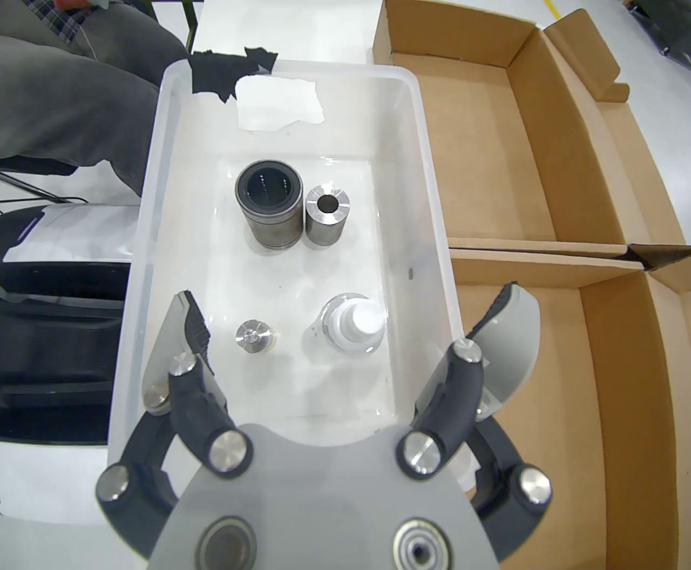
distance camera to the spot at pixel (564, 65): 11.9 inches.
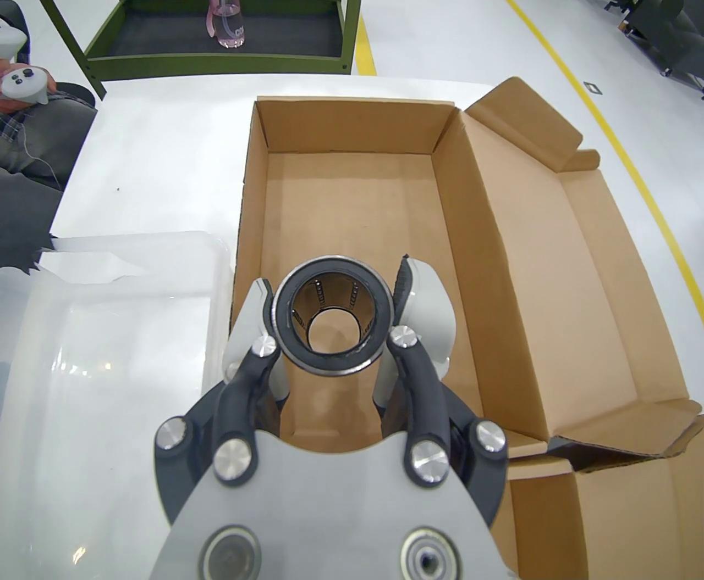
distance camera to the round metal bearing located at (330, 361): 3.9 inches.
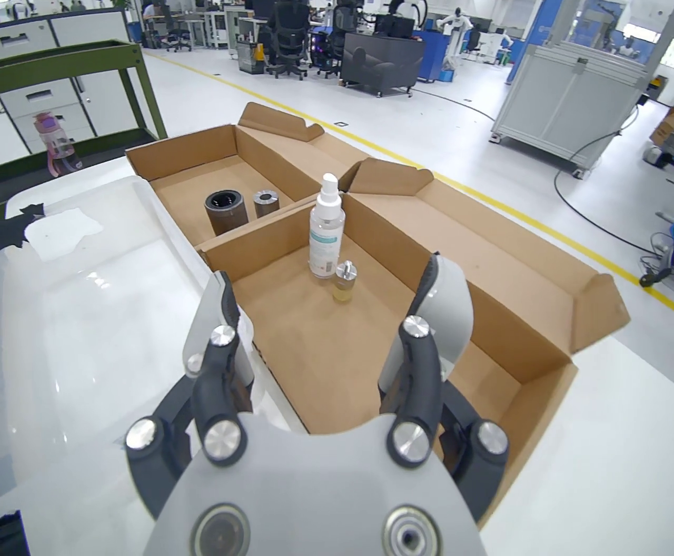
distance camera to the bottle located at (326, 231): 11.2 inches.
